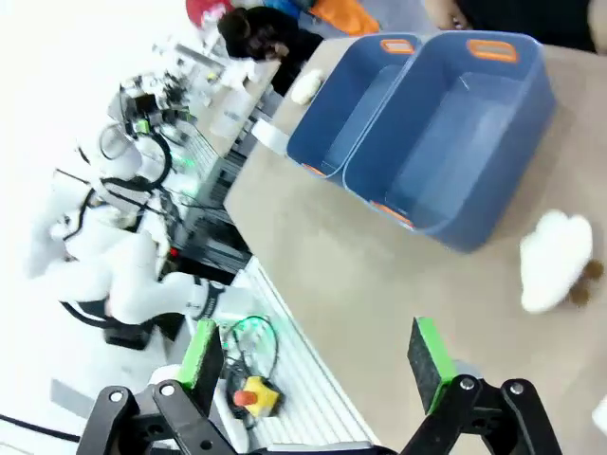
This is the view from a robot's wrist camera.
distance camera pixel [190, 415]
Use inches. 3
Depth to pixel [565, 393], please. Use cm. 23
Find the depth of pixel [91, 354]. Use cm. 201
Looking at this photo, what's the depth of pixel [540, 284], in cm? 27
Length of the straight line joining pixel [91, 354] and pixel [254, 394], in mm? 1957
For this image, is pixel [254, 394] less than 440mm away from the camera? Nope
